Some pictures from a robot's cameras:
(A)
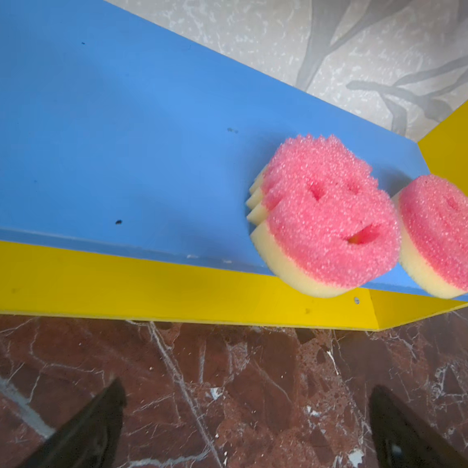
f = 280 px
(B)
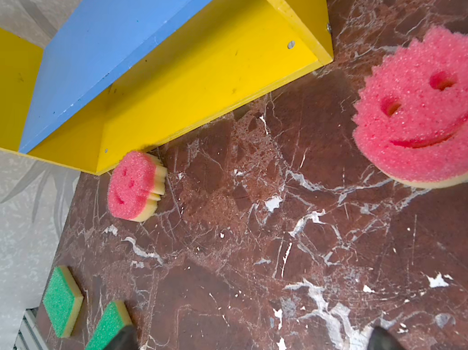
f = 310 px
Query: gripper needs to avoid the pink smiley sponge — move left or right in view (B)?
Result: left
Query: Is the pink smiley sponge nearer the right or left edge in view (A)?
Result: right
